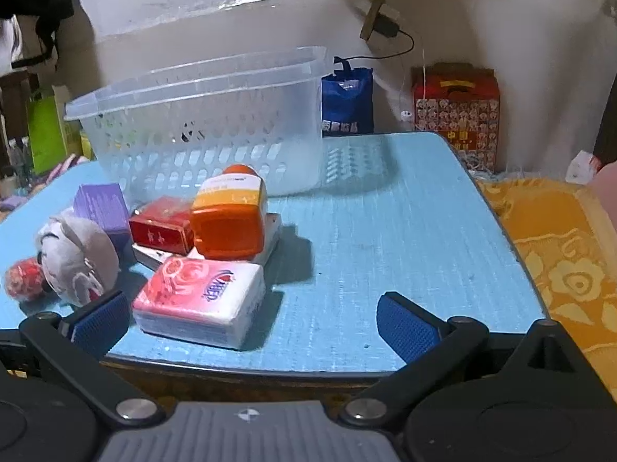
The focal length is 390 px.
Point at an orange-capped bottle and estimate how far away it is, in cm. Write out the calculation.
Pixel: (231, 204)
Edges: (190, 211), (265, 211)
Size in the image = 265 - 190 = 75 px
Real size: about 4.8 cm
Depth = focal length * real size / size in the image = 390 * 4.8 / 75 = 25.0 cm
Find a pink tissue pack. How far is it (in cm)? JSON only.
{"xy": [193, 299], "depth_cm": 22.2}
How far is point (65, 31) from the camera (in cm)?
121.1
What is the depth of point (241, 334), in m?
0.212
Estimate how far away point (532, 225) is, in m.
0.587
